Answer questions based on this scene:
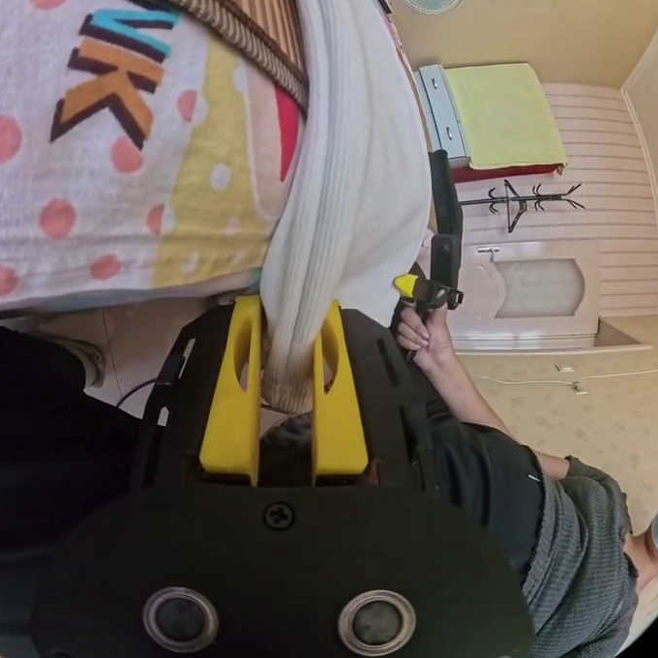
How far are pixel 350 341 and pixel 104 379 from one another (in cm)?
61.1

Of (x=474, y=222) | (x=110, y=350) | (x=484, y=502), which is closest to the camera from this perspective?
(x=484, y=502)

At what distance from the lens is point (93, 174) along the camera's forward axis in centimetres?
3.9

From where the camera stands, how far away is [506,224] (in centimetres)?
212.8

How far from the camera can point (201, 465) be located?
6.1 centimetres

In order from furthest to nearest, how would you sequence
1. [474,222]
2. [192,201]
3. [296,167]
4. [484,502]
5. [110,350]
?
[474,222], [110,350], [484,502], [296,167], [192,201]

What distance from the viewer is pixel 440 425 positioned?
0.386 metres

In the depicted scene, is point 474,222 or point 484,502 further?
point 474,222

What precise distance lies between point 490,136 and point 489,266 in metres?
1.150

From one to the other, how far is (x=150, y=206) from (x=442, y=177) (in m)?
1.059

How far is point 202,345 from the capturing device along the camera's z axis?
0.089 metres

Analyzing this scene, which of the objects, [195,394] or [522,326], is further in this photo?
[522,326]

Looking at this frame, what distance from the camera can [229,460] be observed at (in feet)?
0.205

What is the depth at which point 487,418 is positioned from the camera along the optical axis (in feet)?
1.468

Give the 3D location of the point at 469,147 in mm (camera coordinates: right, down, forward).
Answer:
(1191, -1402, 1756)

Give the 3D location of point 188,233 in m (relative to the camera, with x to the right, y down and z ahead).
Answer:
(-0.045, -0.030, 0.076)

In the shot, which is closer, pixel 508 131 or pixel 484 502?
pixel 484 502

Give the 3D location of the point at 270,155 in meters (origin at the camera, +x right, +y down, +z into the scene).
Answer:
(-0.020, -0.065, 0.087)

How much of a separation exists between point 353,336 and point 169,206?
3.00 inches

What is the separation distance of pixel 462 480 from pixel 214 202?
0.332 m

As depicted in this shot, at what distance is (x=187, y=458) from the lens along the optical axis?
0.060 metres

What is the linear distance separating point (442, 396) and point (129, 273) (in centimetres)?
51.5

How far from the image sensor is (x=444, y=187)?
0.863 m
